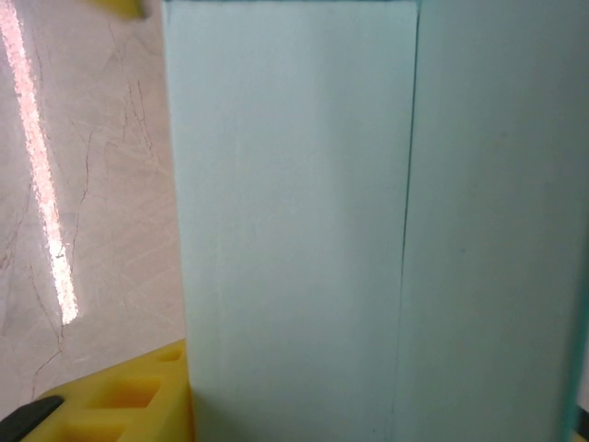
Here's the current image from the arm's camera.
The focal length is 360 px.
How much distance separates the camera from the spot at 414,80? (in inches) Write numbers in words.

Two inches.

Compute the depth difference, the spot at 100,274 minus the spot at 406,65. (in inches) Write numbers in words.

Five inches.

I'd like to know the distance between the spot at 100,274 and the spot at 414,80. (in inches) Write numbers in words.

Seven inches.

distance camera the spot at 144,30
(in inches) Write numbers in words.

Six inches.

